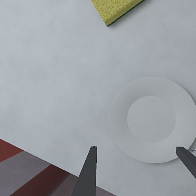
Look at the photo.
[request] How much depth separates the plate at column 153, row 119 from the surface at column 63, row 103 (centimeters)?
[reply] Depth difference is 5.2cm.
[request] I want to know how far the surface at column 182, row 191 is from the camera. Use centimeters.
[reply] Close to 31.5cm.
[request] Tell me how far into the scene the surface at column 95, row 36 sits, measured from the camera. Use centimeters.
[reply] 34.5cm, roughly.
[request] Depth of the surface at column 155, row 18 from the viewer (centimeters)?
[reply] 31.3cm.
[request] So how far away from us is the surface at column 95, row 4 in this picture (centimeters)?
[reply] I'd estimate 31.3cm.
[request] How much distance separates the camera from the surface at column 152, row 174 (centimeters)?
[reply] Roughly 32.8cm from the viewpoint.
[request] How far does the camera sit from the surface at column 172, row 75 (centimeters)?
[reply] 31.0cm, roughly.
